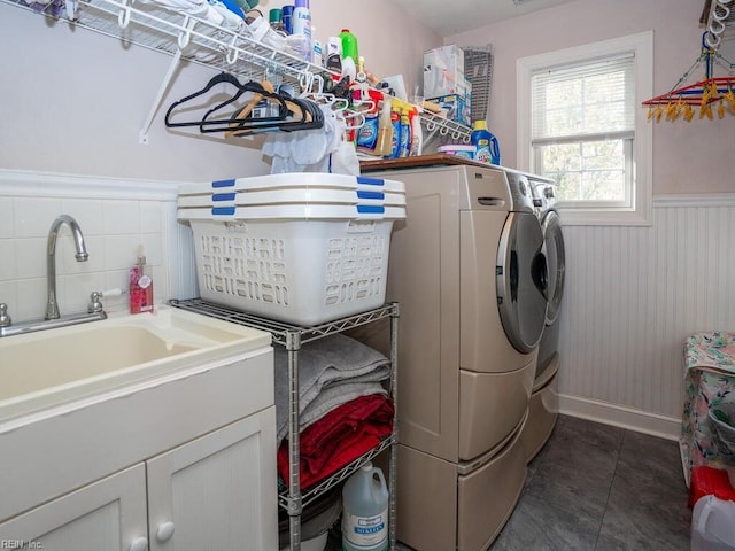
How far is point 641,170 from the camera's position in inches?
100

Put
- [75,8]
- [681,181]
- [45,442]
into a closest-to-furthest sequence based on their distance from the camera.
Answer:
[45,442], [75,8], [681,181]

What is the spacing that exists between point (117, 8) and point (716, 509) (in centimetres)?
240

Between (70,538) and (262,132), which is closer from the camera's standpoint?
(70,538)

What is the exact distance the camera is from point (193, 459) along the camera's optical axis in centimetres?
96

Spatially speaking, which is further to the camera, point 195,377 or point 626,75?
point 626,75

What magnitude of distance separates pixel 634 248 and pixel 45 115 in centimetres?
280

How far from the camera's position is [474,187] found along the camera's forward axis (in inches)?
60.0

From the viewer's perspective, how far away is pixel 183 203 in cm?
146

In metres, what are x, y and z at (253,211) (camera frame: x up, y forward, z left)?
(0.17, 1.19, 0.30)

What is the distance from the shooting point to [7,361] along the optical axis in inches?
42.0

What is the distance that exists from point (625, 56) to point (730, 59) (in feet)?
1.64

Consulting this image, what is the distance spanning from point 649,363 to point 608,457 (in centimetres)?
64

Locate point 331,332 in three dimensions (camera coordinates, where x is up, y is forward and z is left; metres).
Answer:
(-0.16, 1.26, 0.10)

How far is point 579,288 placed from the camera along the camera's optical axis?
2.79 m

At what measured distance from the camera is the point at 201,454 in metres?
0.97

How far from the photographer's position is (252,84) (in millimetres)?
1450

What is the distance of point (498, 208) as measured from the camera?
5.30 ft

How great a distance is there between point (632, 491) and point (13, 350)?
2.40 metres

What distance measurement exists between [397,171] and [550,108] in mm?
1702

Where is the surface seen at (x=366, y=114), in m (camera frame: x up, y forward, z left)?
(0.68, 1.88, 0.00)

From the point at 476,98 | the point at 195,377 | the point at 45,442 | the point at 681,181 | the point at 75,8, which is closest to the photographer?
the point at 45,442
